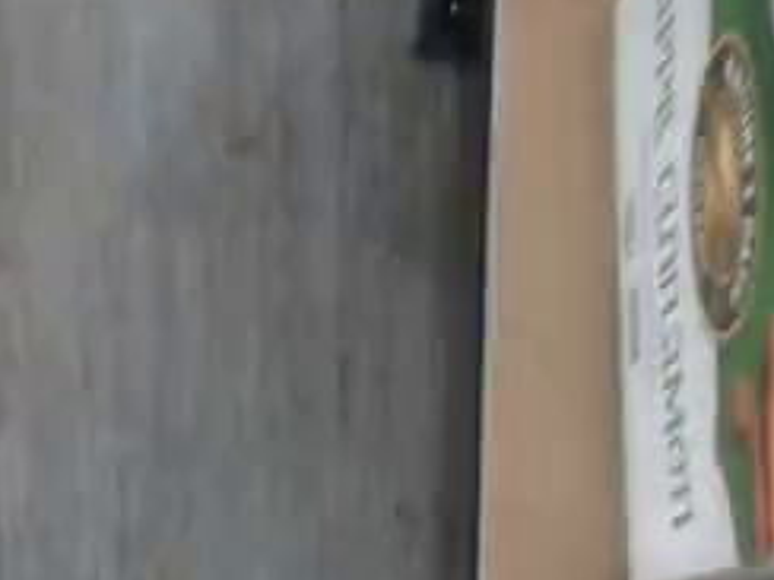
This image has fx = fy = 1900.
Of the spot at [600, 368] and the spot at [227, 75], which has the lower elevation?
the spot at [227, 75]

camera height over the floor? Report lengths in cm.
about 46.9 cm

